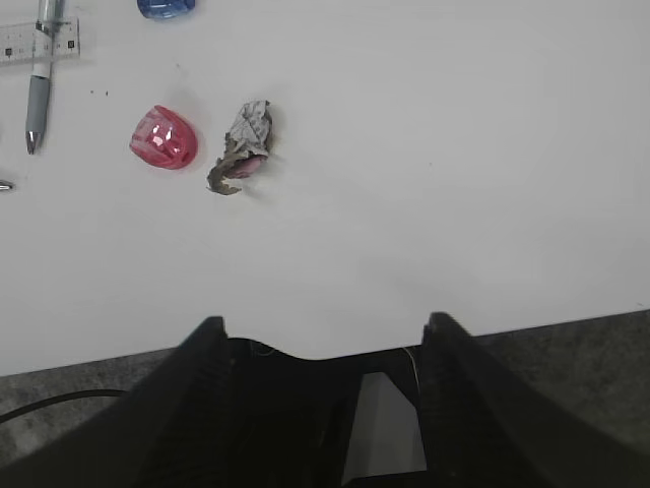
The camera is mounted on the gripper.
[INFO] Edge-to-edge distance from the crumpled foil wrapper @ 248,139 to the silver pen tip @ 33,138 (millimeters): 141
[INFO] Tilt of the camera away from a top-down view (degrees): 10
